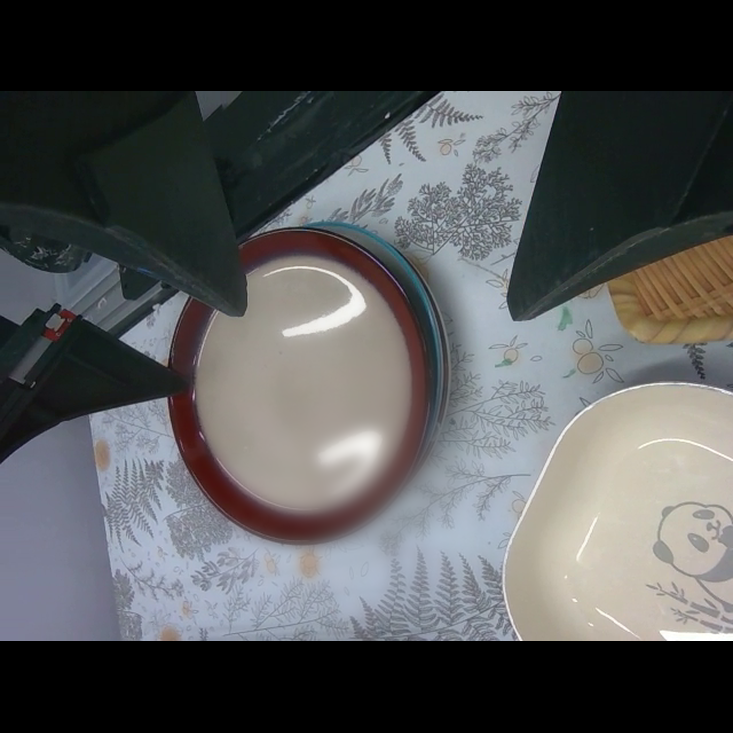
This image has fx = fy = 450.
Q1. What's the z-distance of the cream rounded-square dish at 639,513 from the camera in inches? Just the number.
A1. 8.2

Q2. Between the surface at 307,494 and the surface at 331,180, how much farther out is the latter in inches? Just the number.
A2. 1.8

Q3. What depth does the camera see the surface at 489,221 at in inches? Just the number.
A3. 10.7

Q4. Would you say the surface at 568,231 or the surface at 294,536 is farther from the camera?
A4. surface at 294,536

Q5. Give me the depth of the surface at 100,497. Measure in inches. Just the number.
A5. 23.2

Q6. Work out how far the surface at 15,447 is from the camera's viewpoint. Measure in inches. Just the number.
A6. 10.3

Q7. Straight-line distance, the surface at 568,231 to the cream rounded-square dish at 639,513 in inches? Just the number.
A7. 6.5

